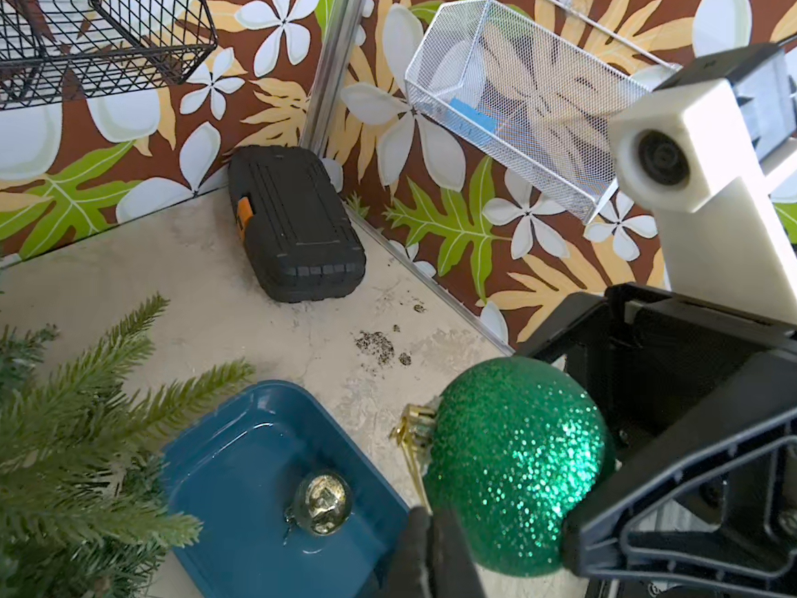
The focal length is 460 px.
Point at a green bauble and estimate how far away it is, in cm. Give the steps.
Pixel: (518, 453)
Edges: (436, 423), (580, 498)
Span in the image = √((580 − 436)² + (498 − 423)²) = 162 px
Actual span ≈ 4.1 cm
Depth = focal length × actual span / span in the image = 460 × 4.1 / 162 = 11.6 cm
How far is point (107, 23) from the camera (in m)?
0.453
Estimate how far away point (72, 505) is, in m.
0.184
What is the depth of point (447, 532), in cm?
8.4
